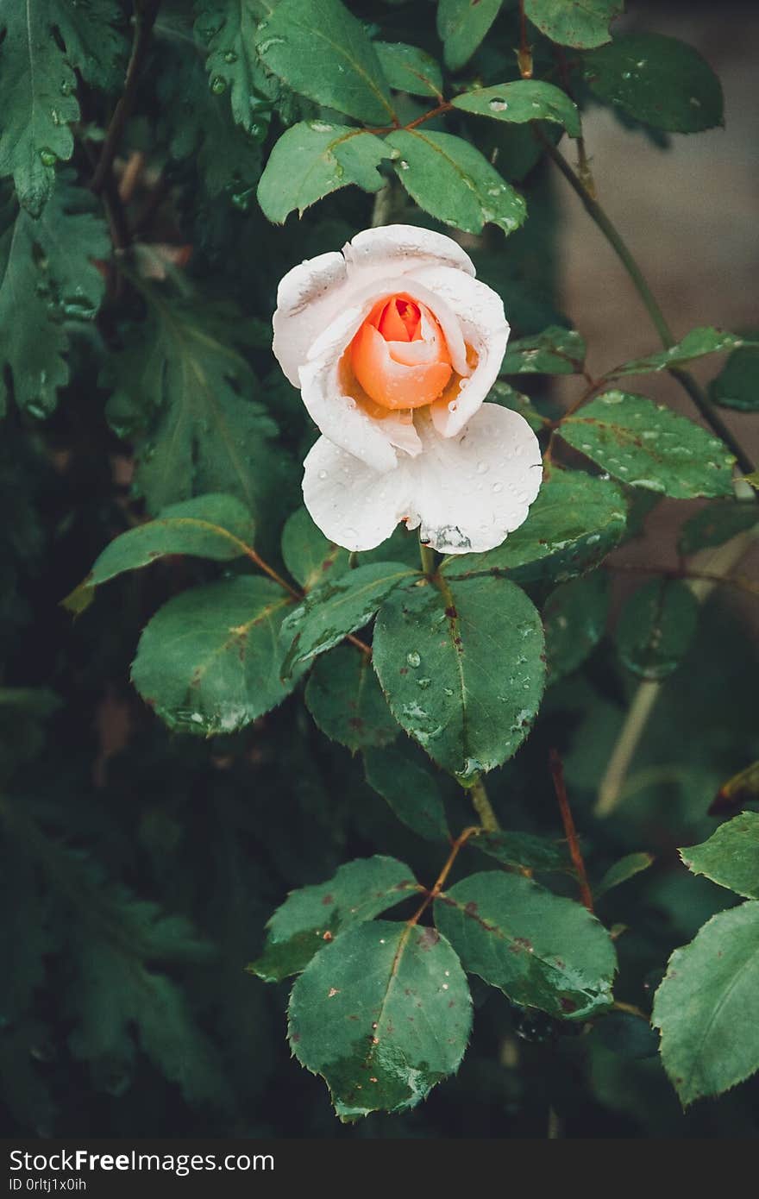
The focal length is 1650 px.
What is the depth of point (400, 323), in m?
0.428
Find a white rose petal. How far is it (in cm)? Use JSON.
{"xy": [430, 486], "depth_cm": 43.7}
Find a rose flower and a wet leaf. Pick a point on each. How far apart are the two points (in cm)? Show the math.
Rose flower: at (405, 393), depth ≈ 43.0 cm
Wet leaf: at (381, 1016), depth ≈ 45.9 cm
Difference across the image ≈ 17.0 cm
Depth difference = 45.9 - 43.0 = 2.9 cm
Total distance = √(difference across the image² + depth difference²) = √(17.0² + 2.9²) = 17.2 cm
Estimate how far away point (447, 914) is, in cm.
49.7
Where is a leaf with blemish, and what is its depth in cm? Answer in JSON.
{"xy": [461, 669], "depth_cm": 44.8}
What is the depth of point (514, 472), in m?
0.434
